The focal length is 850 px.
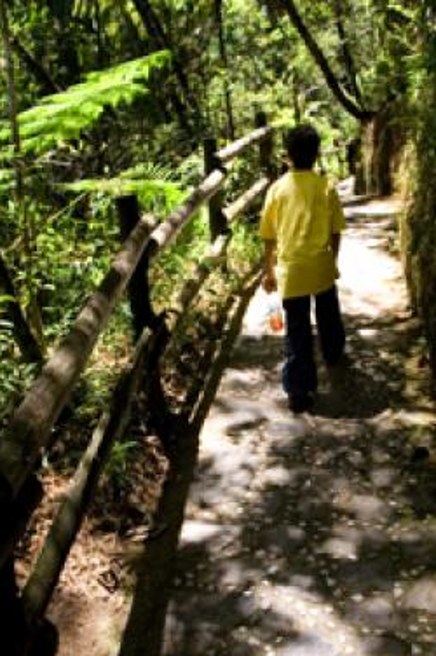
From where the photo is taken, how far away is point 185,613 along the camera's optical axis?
3.59 metres

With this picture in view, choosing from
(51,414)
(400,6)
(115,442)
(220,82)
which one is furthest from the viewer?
(220,82)

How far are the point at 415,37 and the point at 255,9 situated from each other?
1214 centimetres

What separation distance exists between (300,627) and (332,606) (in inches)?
7.2

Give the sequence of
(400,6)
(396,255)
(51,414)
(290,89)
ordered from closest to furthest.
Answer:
1. (51,414)
2. (400,6)
3. (396,255)
4. (290,89)

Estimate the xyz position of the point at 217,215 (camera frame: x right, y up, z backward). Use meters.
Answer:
(0.00, 0.98, -7.58)

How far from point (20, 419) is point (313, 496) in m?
2.20

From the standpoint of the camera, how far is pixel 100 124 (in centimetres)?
922

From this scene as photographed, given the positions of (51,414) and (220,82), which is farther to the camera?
(220,82)

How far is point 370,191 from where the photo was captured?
14.4 metres

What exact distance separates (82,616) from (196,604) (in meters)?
0.49

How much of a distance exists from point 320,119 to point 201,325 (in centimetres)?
1384

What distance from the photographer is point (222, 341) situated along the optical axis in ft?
21.7

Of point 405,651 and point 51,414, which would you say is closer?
point 51,414

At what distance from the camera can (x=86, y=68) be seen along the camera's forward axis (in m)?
8.97

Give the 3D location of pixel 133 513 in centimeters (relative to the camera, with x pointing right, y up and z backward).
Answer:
(-43, -95, -429)

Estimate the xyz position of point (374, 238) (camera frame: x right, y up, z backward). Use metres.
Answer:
(1.71, 0.97, -9.24)

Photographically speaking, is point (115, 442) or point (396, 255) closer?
point (115, 442)

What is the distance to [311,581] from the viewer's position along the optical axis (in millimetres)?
3700

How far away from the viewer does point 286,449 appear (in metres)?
4.82

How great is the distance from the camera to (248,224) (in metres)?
9.38

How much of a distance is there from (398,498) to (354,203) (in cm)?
954

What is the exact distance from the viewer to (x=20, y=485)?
92.9 inches
